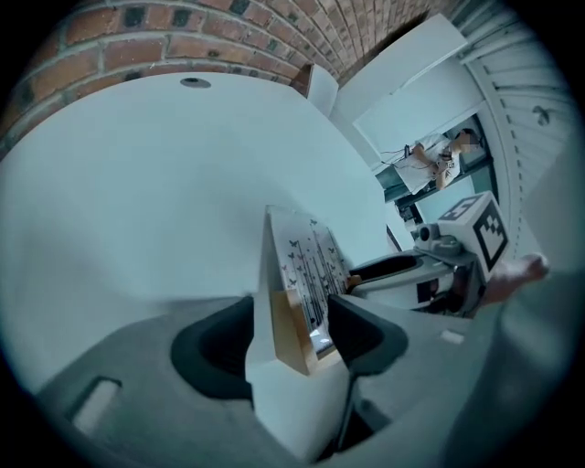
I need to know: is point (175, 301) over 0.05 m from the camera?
yes
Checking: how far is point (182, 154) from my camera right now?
About 0.111 m.
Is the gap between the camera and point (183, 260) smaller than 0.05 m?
no
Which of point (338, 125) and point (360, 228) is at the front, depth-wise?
Looks like point (360, 228).
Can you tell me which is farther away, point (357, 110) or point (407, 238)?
Point (407, 238), by depth.
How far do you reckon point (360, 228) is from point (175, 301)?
Looks like 0.312 m.
